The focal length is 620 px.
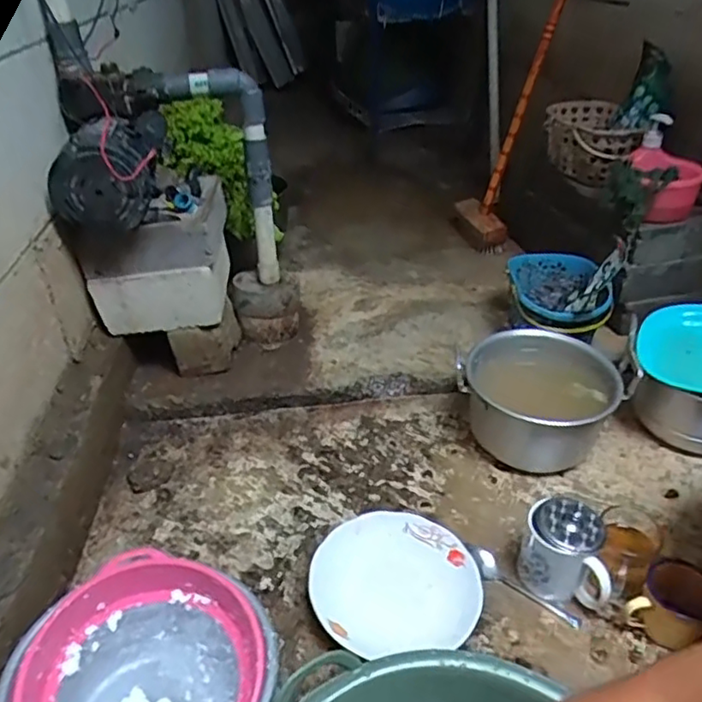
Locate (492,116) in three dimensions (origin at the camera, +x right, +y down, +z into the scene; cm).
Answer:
(41.1, -67.9, 180.3)

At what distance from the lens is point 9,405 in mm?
711

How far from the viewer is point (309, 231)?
4.906ft

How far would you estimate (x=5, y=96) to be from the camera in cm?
76.1

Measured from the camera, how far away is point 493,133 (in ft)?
5.75

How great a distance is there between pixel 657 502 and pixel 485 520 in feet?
0.79

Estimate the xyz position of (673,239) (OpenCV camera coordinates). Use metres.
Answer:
(0.544, -0.188, 1.049)

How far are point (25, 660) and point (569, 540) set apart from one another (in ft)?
1.84

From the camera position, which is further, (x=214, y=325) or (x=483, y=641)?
(x=214, y=325)

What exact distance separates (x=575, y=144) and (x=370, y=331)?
53.3 cm

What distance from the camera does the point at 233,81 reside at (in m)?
0.92

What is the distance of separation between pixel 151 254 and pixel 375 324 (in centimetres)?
44.0

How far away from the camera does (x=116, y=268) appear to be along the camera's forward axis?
0.91 m

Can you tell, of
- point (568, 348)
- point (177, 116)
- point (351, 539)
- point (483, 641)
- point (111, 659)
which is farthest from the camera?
point (177, 116)

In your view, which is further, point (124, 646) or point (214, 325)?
point (214, 325)

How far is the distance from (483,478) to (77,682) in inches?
22.13

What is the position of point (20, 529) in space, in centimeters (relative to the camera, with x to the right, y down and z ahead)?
(-35.1, 18.9, 65.9)

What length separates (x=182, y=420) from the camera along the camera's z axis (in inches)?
38.63

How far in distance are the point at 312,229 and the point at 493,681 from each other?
1.17 m

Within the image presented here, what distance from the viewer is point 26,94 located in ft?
2.67

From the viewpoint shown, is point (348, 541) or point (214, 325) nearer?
point (348, 541)

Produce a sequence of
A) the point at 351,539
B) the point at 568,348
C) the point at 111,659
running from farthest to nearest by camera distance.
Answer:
the point at 568,348 → the point at 351,539 → the point at 111,659

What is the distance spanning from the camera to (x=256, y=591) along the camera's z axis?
2.462 feet
